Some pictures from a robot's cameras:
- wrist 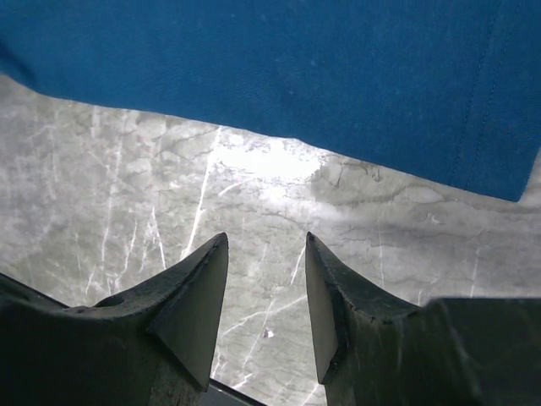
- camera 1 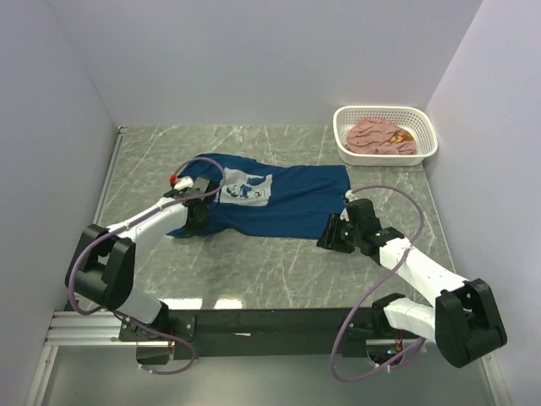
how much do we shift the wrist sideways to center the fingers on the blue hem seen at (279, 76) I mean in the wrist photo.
right by 0.006 m
